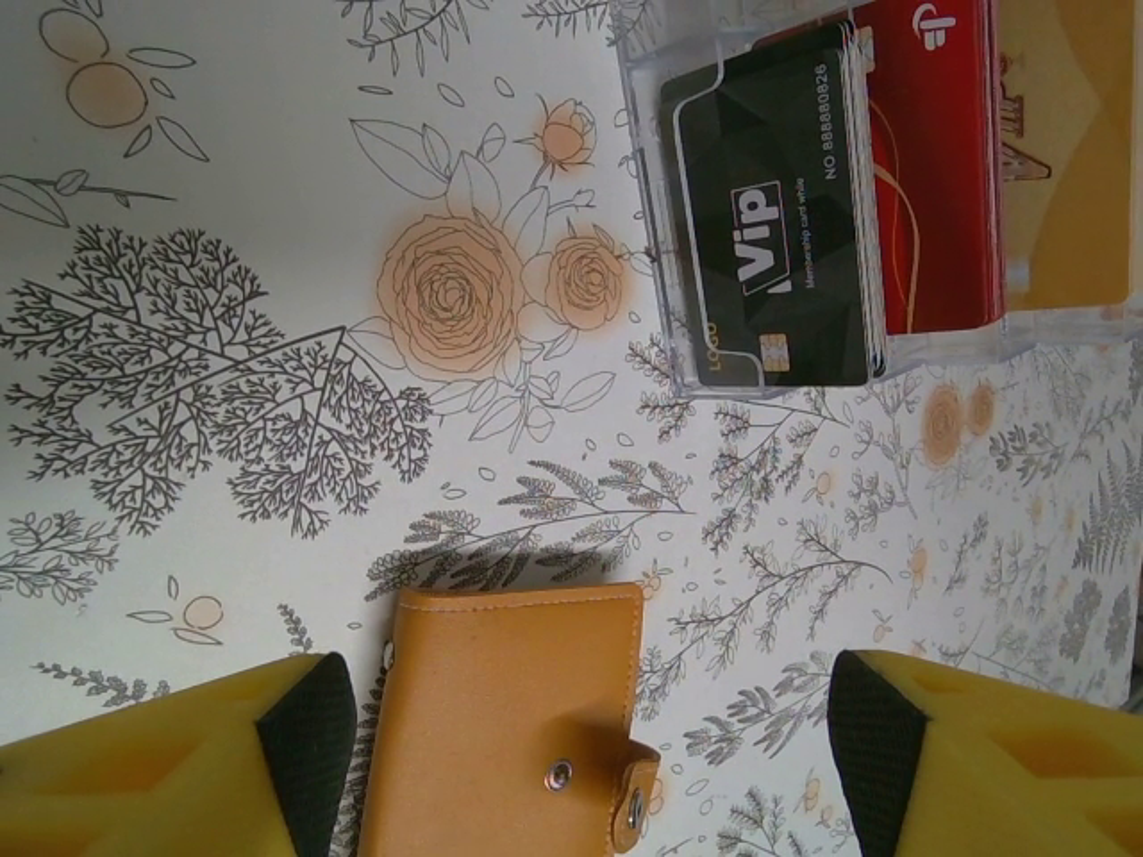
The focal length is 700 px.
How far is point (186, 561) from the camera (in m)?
0.143
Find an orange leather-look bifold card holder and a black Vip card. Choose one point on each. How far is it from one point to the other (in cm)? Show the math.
Orange leather-look bifold card holder: at (506, 754), depth ≈ 17.9 cm
Black Vip card: at (763, 213), depth ≈ 19.2 cm
Gap across the image ≈ 16.0 cm
Depth gap = 19.2 - 17.9 = 1.3 cm
Total distance = sqrt(gap across the image^2 + depth gap^2) = sqrt(16.0^2 + 1.3^2) = 16.1 cm
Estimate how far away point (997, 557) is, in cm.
38.6
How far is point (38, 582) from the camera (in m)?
0.128
